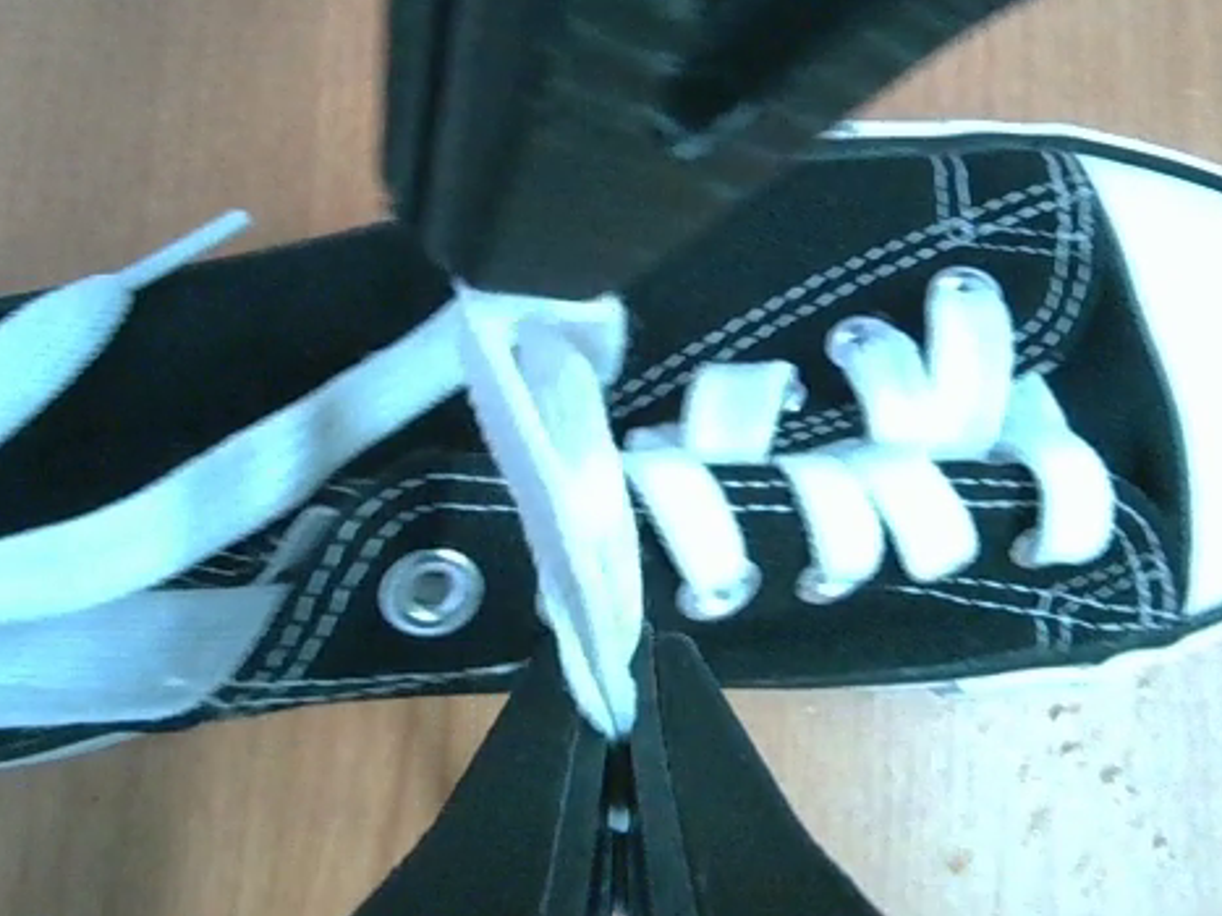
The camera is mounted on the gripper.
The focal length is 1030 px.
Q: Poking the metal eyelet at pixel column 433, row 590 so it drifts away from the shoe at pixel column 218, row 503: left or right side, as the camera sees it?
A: Left
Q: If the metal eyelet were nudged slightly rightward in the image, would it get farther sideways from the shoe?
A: Yes
